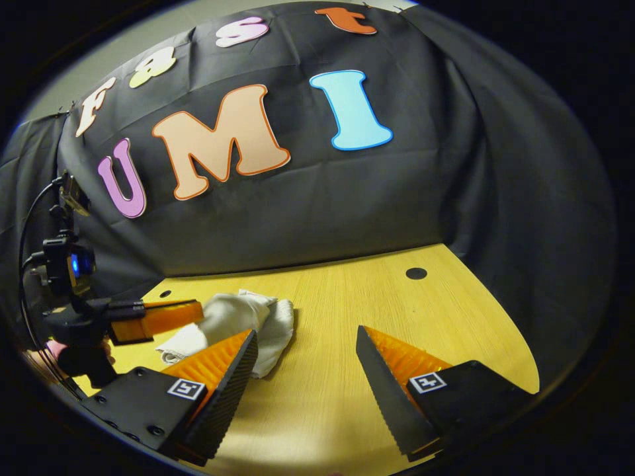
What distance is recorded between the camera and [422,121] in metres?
0.447

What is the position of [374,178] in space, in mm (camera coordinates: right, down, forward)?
(148, -174, 516)

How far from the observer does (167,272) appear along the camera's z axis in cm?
68.0

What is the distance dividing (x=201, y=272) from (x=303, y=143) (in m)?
0.595

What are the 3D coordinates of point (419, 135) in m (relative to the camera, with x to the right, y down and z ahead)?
(0.282, -0.314, 0.463)

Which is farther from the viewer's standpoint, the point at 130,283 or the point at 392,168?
the point at 130,283

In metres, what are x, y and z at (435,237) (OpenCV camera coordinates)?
(0.369, -0.004, 0.587)

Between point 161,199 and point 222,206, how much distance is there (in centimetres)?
22.4

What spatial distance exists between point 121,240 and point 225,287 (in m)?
0.527

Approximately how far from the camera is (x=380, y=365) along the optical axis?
0.092 metres

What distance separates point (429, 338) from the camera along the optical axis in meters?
0.289

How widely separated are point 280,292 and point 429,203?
0.499 metres

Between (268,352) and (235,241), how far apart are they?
15.72 inches

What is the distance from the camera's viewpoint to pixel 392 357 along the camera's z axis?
0.098 metres

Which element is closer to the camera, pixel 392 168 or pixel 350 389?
pixel 350 389

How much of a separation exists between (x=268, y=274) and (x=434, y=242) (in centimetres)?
53.6

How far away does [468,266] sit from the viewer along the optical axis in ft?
1.966

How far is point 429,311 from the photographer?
35.0 cm

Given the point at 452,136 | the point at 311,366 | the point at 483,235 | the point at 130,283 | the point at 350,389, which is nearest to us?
the point at 350,389

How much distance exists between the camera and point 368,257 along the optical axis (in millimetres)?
619

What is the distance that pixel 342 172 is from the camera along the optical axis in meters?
0.516

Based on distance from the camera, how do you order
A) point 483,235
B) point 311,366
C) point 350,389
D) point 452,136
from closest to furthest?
1. point 350,389
2. point 311,366
3. point 452,136
4. point 483,235
